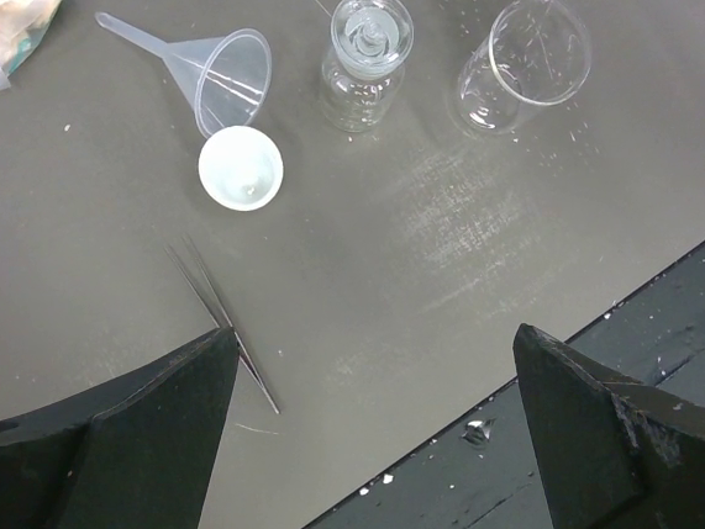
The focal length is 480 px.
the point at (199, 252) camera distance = 30 cm
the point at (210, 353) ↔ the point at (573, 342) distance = 27 cm
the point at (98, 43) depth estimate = 30 cm
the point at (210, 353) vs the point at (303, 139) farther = the point at (303, 139)
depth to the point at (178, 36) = 30 cm
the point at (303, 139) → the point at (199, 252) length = 10 cm
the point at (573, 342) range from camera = 32 cm
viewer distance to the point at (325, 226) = 31 cm
